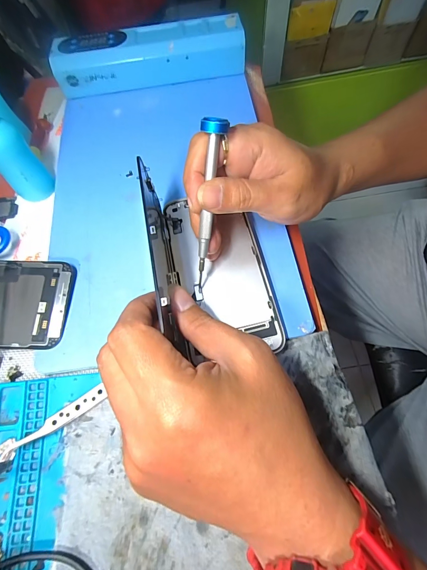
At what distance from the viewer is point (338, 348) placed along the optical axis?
103.6 centimetres

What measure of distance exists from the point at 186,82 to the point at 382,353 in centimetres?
53.2

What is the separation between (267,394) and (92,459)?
0.455ft

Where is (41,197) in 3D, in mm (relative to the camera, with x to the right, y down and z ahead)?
(-167, -88, 286)

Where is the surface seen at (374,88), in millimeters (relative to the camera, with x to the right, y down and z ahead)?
(494, -608, 860)

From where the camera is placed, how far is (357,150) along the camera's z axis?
24.6 cm

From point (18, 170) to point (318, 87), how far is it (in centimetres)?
89.9

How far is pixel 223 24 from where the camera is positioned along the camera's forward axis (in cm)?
29.9

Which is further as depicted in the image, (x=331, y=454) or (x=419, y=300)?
(x=419, y=300)

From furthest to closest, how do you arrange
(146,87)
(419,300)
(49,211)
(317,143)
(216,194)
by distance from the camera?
1. (317,143)
2. (419,300)
3. (146,87)
4. (49,211)
5. (216,194)

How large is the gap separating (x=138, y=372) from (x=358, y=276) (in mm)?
453

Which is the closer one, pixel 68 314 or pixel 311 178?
pixel 311 178

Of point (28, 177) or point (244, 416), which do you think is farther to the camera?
point (28, 177)

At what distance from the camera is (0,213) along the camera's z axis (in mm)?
279

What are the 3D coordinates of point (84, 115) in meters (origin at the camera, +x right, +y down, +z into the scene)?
(-0.146, -0.193, 0.320)

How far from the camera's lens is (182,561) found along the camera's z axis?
7.80 inches

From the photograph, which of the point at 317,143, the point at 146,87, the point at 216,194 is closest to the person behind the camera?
the point at 216,194

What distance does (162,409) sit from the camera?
0.426 feet

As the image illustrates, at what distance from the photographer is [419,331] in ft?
1.63

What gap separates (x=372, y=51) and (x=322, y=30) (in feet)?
0.59

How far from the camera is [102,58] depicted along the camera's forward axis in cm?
29.4

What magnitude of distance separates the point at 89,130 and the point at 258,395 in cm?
31.7

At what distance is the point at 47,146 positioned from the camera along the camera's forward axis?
0.31 metres
